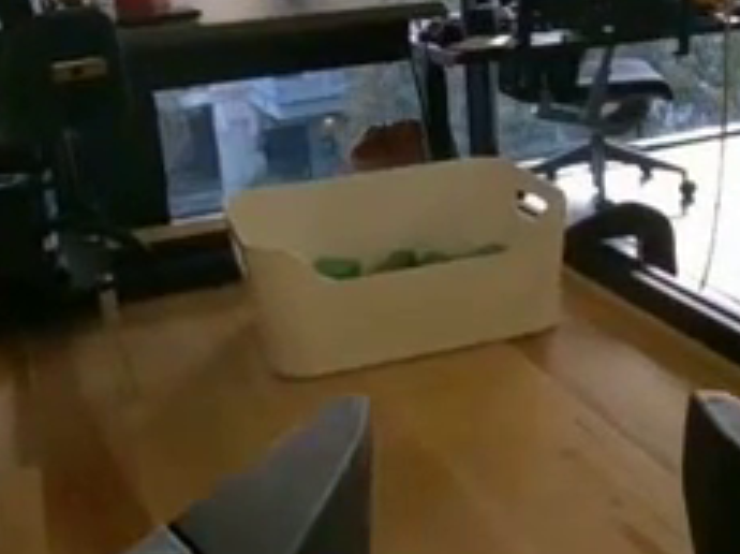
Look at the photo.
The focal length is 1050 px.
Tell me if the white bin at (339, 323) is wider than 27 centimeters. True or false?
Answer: False.
